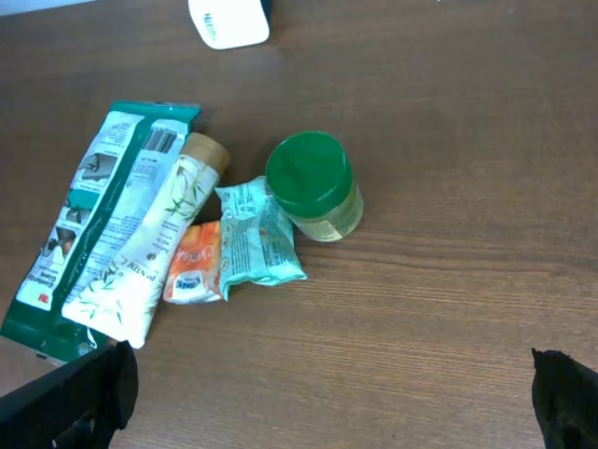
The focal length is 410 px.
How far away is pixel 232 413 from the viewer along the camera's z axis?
1.140 ft

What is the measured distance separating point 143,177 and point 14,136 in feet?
0.877

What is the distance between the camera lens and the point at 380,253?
36.1 cm

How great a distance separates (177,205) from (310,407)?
22.0 cm

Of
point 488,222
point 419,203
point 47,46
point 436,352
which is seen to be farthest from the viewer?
point 47,46

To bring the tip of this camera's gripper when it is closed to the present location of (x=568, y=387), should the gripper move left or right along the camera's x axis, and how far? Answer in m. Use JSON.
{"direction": "right", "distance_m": 0.049}

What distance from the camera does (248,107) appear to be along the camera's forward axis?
47.9cm

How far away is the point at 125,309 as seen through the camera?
383 millimetres

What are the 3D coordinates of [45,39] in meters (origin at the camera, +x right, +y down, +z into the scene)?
(-0.402, -0.295, 0.664)

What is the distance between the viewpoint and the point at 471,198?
355mm

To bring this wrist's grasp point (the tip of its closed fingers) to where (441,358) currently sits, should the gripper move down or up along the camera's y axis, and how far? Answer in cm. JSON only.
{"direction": "down", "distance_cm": 7.2}

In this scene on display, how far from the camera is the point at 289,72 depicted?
0.481 metres

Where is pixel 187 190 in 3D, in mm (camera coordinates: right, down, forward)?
(-107, -33, 399)

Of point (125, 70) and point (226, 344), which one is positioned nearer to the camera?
point (226, 344)

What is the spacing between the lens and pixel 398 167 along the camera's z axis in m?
0.390

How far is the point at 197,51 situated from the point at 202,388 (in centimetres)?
42.0

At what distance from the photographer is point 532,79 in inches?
15.09

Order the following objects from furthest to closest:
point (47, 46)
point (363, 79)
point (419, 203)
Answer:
1. point (47, 46)
2. point (363, 79)
3. point (419, 203)

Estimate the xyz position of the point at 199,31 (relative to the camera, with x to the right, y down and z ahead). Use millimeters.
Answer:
(-122, -240, 509)

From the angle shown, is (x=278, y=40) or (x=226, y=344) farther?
(x=278, y=40)

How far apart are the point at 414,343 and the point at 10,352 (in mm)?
415

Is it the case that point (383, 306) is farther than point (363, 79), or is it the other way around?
point (363, 79)

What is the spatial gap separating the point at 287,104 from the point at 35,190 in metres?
0.339

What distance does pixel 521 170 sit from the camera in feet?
1.152

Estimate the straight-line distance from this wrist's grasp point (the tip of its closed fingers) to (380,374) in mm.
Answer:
252

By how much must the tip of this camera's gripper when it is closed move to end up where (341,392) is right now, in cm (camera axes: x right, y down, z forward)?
(2.9, 10.2, 23.2)

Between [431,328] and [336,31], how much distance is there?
0.362 metres
